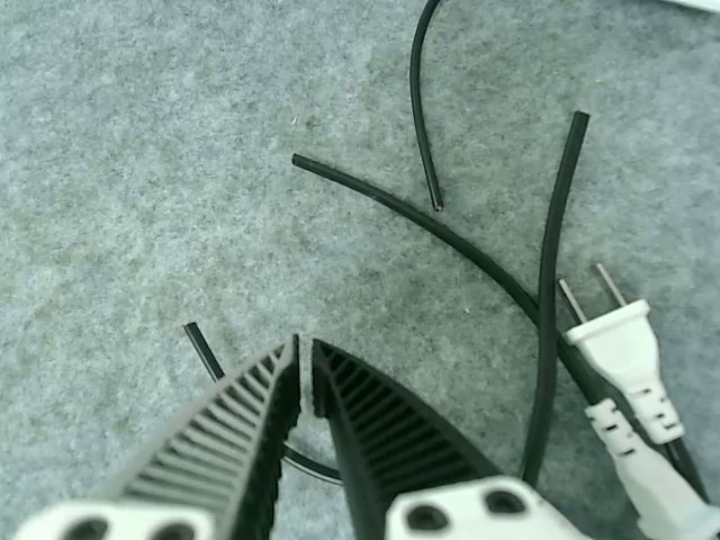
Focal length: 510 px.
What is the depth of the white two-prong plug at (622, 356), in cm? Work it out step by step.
Physical size ≈ 1.8 cm
Opposite edges: (601, 375), (652, 331)
Size in the image = √((652 − 601)² + (375 − 331)²) = 67 px
Distance from the camera = focal length × physical size ÷ size in the image = 510 × 1.8 ÷ 67 = 13.7 cm
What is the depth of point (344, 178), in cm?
16.7
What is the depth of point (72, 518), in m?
0.067
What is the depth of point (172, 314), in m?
0.171
